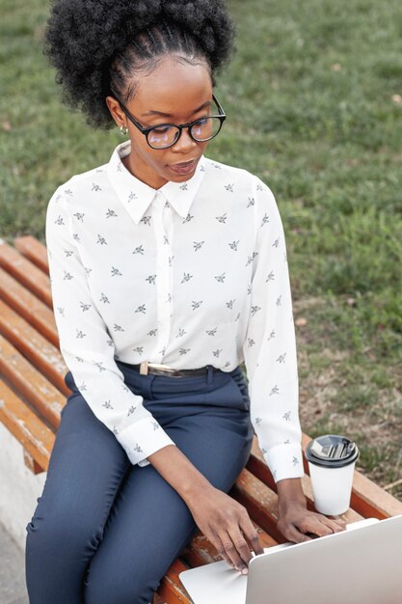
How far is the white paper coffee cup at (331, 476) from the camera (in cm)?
230.5
